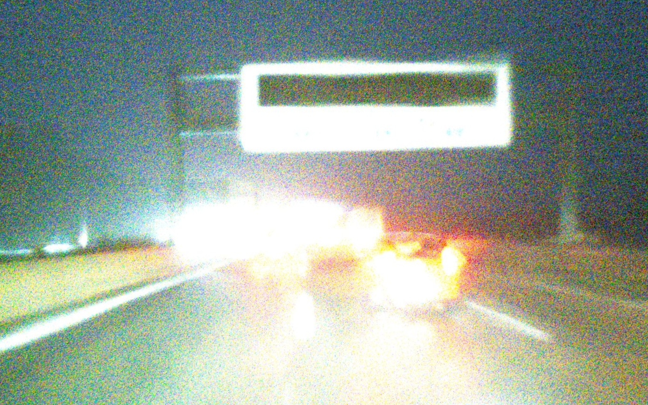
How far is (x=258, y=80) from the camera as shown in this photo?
120 feet

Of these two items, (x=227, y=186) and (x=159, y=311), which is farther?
(x=227, y=186)

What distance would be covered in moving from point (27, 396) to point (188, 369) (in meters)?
1.93

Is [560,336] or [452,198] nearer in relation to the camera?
[560,336]

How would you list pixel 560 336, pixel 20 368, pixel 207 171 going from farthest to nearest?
pixel 207 171 > pixel 560 336 > pixel 20 368

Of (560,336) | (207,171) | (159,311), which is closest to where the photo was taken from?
(560,336)

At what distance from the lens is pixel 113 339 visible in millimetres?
10553

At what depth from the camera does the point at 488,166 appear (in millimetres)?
36790

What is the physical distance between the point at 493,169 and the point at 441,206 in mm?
2990

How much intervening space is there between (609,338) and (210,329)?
5.94 metres

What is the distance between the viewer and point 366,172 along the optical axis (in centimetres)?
3670

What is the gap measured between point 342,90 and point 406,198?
586 cm

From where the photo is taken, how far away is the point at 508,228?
3680 centimetres

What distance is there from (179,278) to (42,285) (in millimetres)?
9471

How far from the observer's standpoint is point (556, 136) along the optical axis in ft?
120

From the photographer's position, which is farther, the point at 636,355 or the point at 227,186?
the point at 227,186

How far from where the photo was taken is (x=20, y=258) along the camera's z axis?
1465 centimetres

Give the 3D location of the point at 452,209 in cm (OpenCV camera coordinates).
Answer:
(623, 31, 3691)

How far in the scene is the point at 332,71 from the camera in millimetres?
36742

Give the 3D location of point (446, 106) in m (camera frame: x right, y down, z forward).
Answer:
(5.91, -4.38, 36.74)

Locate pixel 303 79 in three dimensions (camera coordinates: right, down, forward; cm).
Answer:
(-101, -566, 3669)

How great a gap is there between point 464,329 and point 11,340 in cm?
702

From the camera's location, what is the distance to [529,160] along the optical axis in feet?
120
